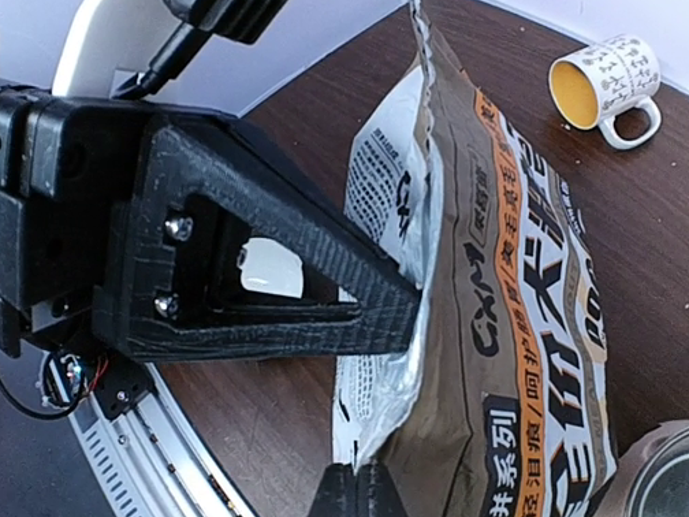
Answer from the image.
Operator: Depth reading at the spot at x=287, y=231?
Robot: It's about 0.105 metres away.
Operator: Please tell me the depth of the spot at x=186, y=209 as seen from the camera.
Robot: It's about 0.105 metres away.
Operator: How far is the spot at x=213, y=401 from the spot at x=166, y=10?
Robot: My estimate is 0.388 metres.
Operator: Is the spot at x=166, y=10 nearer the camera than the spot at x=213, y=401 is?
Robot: Yes.
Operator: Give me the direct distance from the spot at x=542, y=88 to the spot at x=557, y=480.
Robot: roughly 0.524 metres
